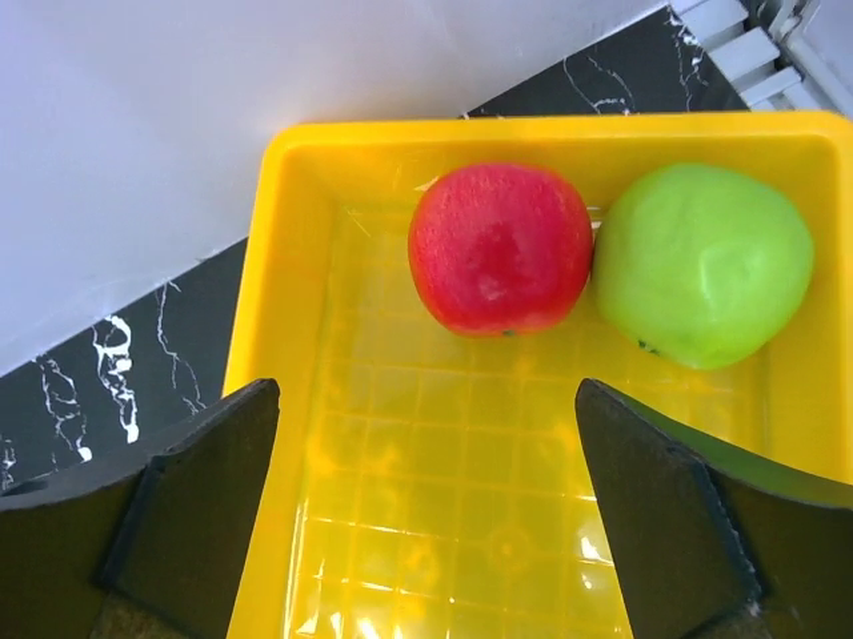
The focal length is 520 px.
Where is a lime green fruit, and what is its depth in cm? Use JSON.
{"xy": [703, 265], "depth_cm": 18.4}
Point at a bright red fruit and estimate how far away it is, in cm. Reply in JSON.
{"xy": [499, 232], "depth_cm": 19.4}
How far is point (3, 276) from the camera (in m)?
0.254
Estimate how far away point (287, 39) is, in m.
0.202
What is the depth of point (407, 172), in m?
0.255
